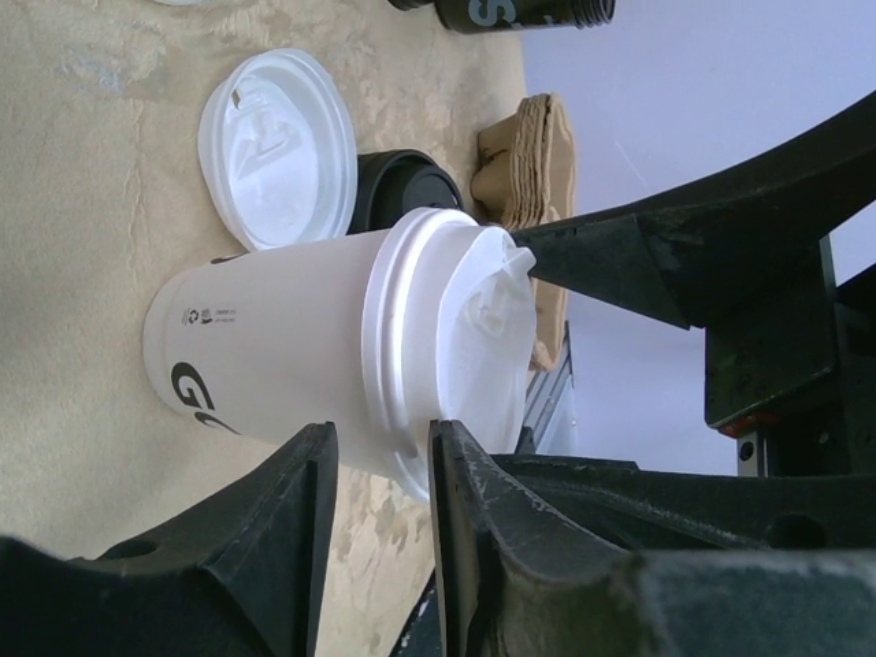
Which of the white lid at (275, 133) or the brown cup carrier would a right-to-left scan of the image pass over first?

the brown cup carrier

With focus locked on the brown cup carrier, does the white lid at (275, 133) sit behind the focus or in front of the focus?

in front of the focus

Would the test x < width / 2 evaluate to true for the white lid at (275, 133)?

yes

